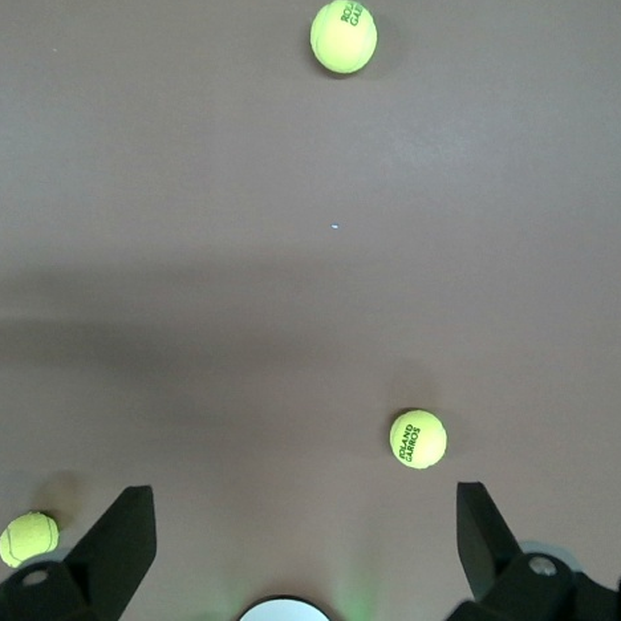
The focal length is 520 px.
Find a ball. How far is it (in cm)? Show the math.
Pixel: (344, 36)
Edge pixels: (311, 36), (376, 36)
Apparent size = 376 - 311 = 65 px
Actual size ≈ 6.6 cm
Depth = focal length * actual size / apparent size = 520 * 6.6 / 65 = 52.8 cm
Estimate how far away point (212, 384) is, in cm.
64.5
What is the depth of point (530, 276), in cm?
61.3
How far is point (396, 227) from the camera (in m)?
0.602
